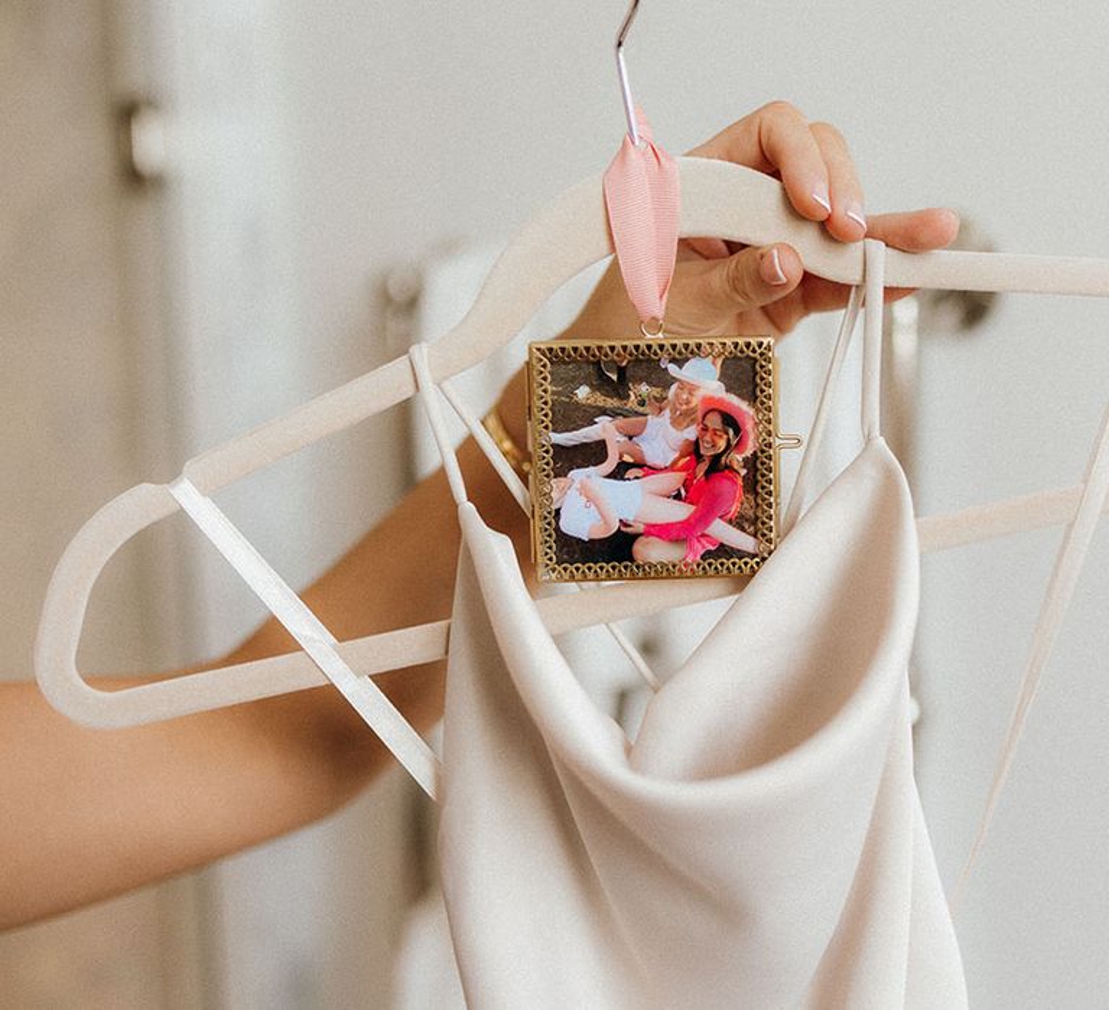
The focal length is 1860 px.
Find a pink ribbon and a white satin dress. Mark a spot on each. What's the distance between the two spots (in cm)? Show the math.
Pink ribbon: at (644, 220), depth ≈ 63.1 cm
White satin dress: at (699, 789), depth ≈ 61.3 cm
Offset in the image plane ≈ 19.2 cm
Depth offset = 63.1 - 61.3 = 1.8 cm
Straight-line distance = sqrt(offset in the image plane^2 + depth offset^2) = sqrt(19.2^2 + 1.8^2) = 19.3 cm
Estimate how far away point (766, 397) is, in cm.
63.9
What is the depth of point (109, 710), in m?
0.680
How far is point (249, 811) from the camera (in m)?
0.823
